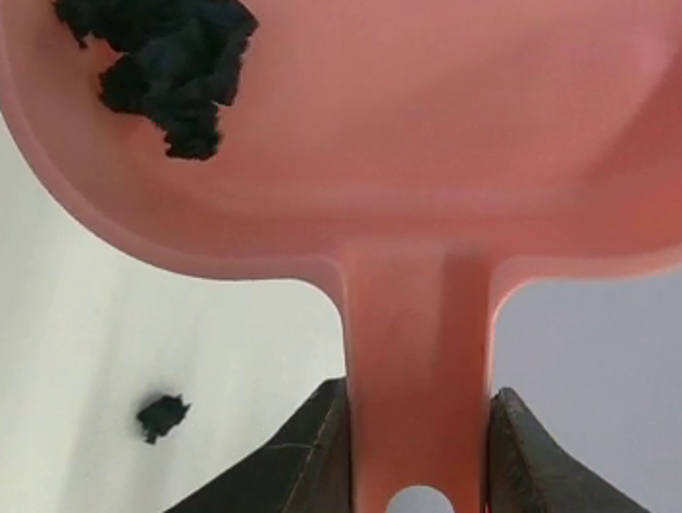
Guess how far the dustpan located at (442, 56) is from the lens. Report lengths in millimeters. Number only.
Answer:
140
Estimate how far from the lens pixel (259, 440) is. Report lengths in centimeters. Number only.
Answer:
82.5
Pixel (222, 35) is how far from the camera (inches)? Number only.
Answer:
5.6
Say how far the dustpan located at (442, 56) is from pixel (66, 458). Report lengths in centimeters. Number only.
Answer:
56.3
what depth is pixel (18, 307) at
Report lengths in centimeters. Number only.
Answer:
57.3
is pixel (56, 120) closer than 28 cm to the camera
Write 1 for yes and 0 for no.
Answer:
1
